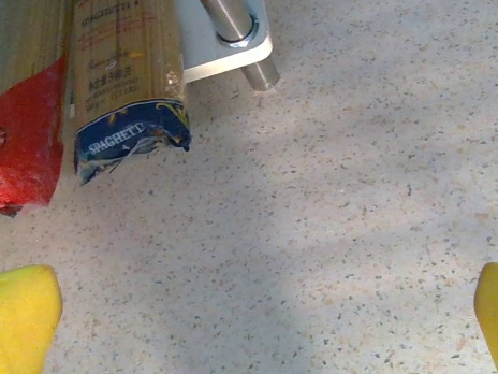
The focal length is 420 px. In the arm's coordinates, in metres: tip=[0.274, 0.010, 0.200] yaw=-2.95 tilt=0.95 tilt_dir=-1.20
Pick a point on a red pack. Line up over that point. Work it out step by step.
Red pack: at (9, 149)
Where the gripper would land: (344, 320)
Error right in the image ~ -0.188 m
Error up in the image ~ 0.096 m
Image right, in the arm's axes = (cos(yaw), sin(yaw)) = (cos(-2.95), sin(-2.95)) = (-0.982, -0.190)
Image up, in the arm's axes = (-sin(yaw), cos(yaw)) = (0.190, -0.982)
Move = error right * image right + error up * image up = -0.188 * (-0.982, -0.190) + 0.096 * (0.190, -0.982) = (0.203, -0.059) m
New position = tip + move = (0.274, 0.010) + (0.203, -0.059) = (0.477, -0.049) m
Distance to move = sqrt(0.203**2 + (-0.059)**2) = 0.211 m
Lined up already (within 0.02 m)? 0.211 >= 0.02, so no
